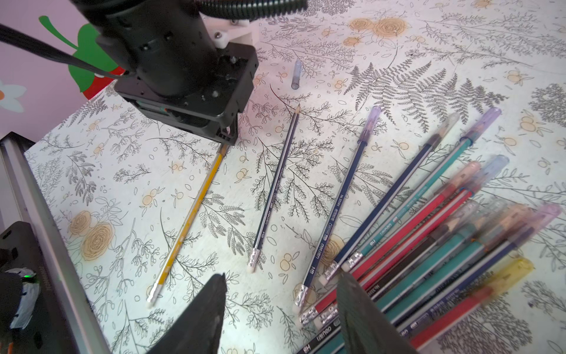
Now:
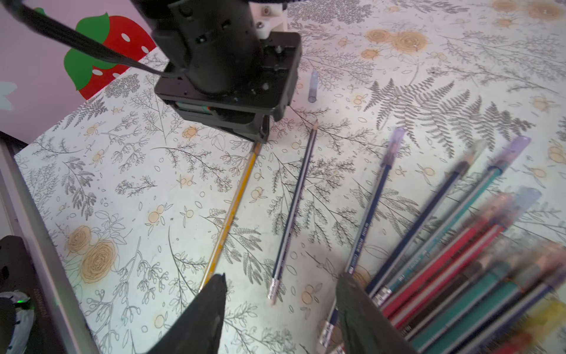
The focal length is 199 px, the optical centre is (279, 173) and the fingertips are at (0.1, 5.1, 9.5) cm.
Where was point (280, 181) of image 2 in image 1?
[263, 162]
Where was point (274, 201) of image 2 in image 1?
[257, 180]
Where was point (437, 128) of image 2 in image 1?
[413, 105]
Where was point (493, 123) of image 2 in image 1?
[467, 98]
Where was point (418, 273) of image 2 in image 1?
[388, 238]
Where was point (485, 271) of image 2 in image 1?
[452, 233]
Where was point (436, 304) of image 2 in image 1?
[405, 265]
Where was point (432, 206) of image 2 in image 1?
[404, 176]
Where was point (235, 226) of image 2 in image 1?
[221, 204]
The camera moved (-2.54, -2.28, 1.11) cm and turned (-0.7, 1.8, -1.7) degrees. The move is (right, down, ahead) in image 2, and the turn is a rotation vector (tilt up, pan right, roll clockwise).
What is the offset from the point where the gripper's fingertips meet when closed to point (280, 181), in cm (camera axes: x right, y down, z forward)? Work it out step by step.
In image 1: (263, 162)
Lens distortion: small
Corrected for the turn = (263, 162) rotated by (0.7, -1.8, 1.7) degrees = (257, 159)
Disparity in x = 257 - 280 = -23 px
Pixels from centre = 257 - 279 = -22 px
Depth = (focal length · move right - pixels from centre · move ahead) / disparity = (199 · (-2.54) - (-22) · 1.11) / (-23) = (-505.46 - (-24.42)) / (-23) = -481.04 / (-23) = 20.9 cm
Right of the camera = (x - centre x) · depth / focal length = (280 - 279) · 20.9 / 199 = 0.1 cm
Down from the camera = (y - centre y) · depth / focal length = (181 - 173) · 20.9 / 199 = 0.8 cm
Offset = (right, down, depth) - fingertips = (0.1, 0.8, 20.9) - (0.1, 5.1, 9.5) = (0.0, -4.3, 11.4) cm
Would closing now pinch that exact spot? no
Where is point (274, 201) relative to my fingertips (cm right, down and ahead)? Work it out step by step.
In image 1: (257, 180)
Lens distortion: small
Corrected for the turn = (257, 180) rotated by (0.7, -1.8, 1.7) degrees = (250, 177)
Disparity in x = 250 - 274 = -24 px
Pixels from centre = 250 - 279 = -29 px
Depth = (focal length · move right - pixels from centre · move ahead) / disparity = (199 · (-2.54) - (-29) · 1.11) / (-24) = (-505.46 - (-32.19)) / (-24) = -473.27 / (-24) = 19.7 cm
Right of the camera ≈ -0.5 cm
Down from the camera ≈ 2.5 cm
Offset = (right, down, depth) - fingertips = (-0.5, 2.5, 19.7) - (0.1, 5.1, 9.5) = (-0.6, -2.6, 10.2) cm
Would closing now pinch that exact spot? no
